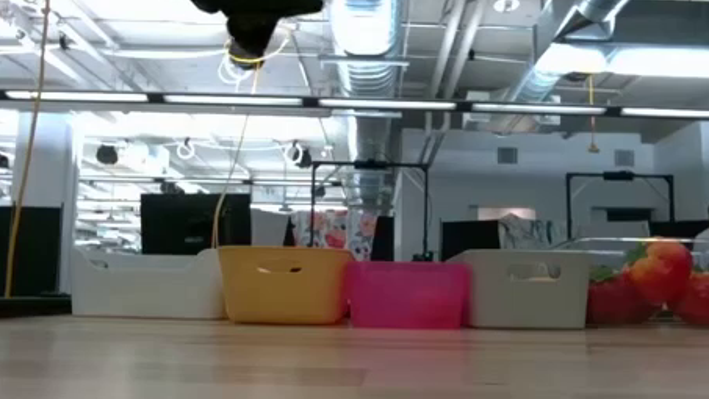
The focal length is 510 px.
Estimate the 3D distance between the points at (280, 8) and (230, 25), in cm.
8.4
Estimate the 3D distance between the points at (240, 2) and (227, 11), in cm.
4.8
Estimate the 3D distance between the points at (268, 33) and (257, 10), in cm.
8.5
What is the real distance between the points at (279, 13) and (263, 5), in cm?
1.3
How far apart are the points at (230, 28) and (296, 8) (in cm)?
9.4
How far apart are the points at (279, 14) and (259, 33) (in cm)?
9.3
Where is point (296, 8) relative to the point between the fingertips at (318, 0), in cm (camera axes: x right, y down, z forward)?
-1.7, 0.4, 0.4
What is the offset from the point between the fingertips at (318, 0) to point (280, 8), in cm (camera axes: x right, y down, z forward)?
-3.0, 0.3, 0.6
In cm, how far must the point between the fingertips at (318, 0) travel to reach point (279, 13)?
3.5
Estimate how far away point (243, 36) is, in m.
0.46
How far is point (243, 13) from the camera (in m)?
0.40
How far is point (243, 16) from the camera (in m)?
0.41
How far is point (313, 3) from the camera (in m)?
0.38
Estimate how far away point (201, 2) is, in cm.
41.2
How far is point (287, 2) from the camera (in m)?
0.39
